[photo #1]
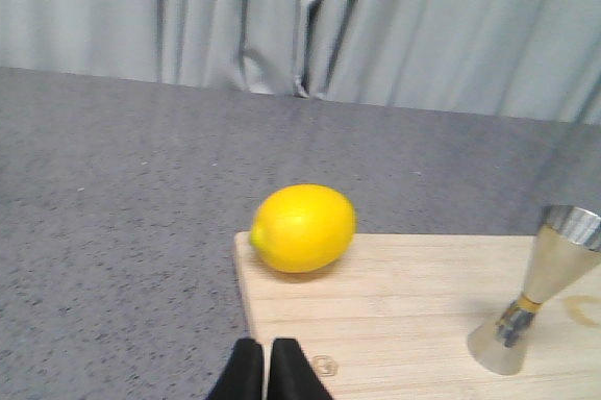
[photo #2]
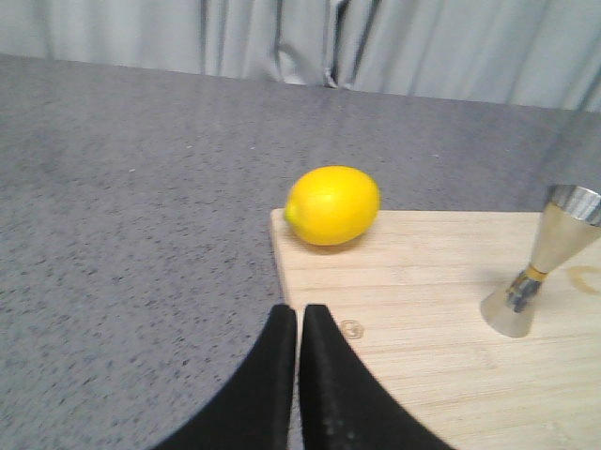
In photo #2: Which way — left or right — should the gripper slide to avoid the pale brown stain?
left
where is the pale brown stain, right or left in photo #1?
right
